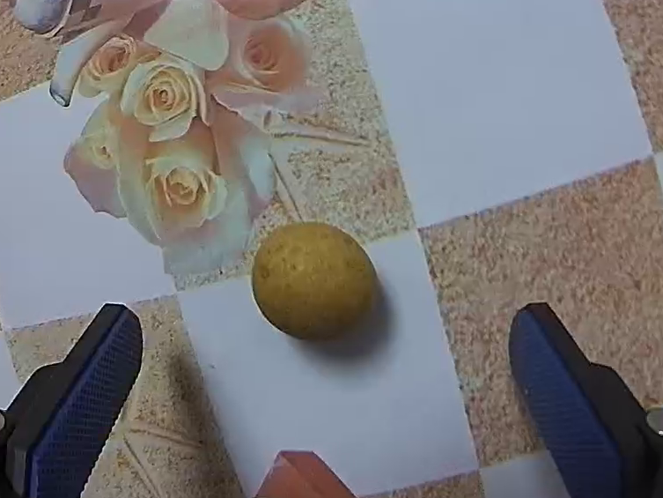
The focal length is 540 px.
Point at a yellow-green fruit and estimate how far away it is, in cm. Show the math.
Position in the image: (315, 280)
Opposite edges: (252, 281), (376, 281)
Apparent size = 376 - 252 = 124 px
Actual size ≈ 2.6 cm
Depth = focal length · actual size / apparent size = 540 · 2.6 / 124 = 11.3 cm
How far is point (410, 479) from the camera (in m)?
0.123
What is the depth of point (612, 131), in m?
0.120
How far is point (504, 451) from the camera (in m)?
0.120
